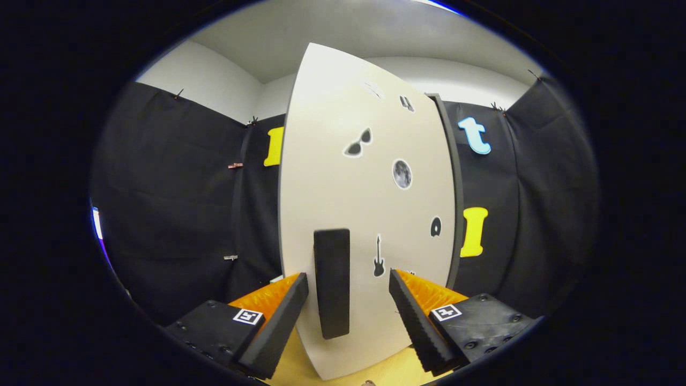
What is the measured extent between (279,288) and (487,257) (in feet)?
3.456

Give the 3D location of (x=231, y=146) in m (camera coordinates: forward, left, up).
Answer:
(1.038, 0.860, 0.453)

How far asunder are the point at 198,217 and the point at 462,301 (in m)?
1.216

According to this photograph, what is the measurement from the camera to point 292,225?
0.464 ft

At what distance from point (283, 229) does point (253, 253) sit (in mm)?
1199

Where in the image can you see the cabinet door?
(370, 203)

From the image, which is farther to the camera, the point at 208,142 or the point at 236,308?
the point at 208,142

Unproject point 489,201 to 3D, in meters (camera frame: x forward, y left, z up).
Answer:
(0.713, -0.751, -0.008)

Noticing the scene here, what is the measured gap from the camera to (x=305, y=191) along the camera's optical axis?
151mm

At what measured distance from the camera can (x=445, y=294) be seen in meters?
0.085

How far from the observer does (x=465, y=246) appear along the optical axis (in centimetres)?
73.9

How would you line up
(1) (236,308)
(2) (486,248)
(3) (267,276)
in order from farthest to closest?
(3) (267,276), (2) (486,248), (1) (236,308)

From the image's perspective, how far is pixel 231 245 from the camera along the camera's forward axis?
39.00 inches

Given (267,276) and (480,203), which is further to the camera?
(267,276)

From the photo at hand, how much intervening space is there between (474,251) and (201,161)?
1.716 meters

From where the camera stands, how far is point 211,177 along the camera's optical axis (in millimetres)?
890

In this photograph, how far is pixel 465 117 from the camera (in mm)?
746

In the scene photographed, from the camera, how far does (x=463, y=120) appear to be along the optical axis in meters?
0.750
